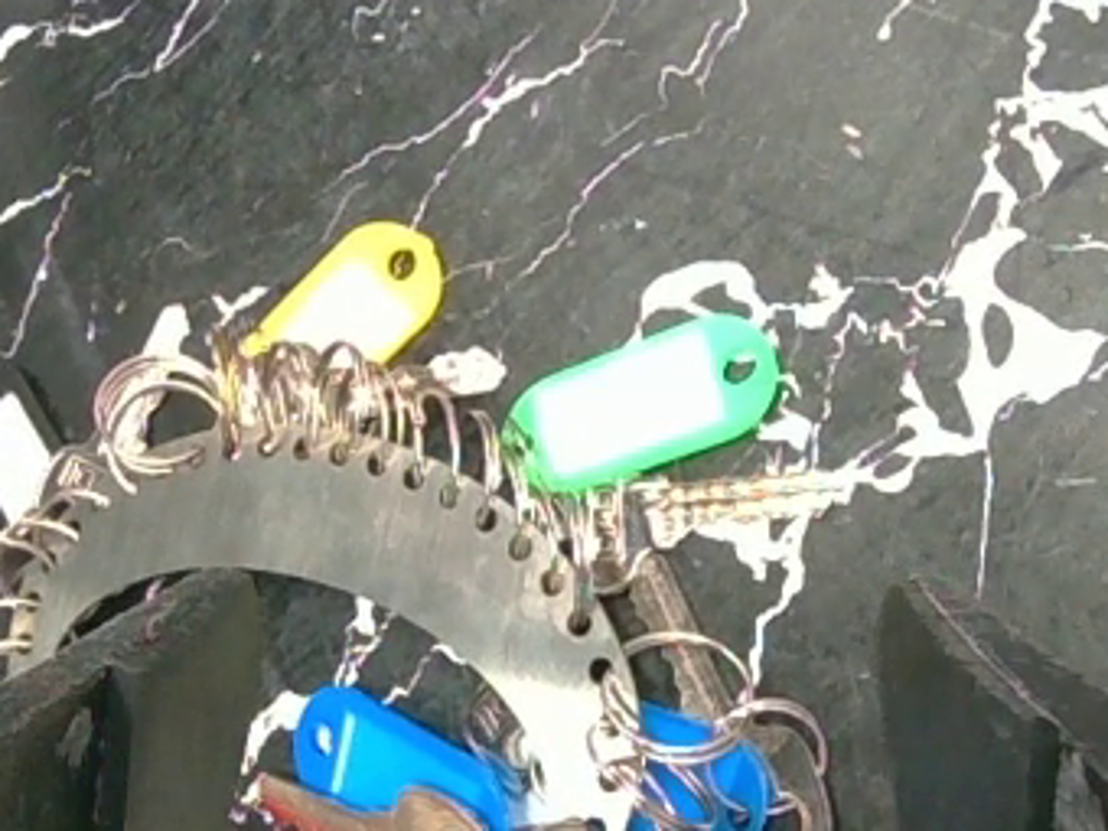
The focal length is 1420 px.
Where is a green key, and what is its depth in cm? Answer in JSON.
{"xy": [666, 395], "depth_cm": 23.2}
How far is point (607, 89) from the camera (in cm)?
25.2
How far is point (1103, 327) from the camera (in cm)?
20.8
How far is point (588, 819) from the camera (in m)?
0.212
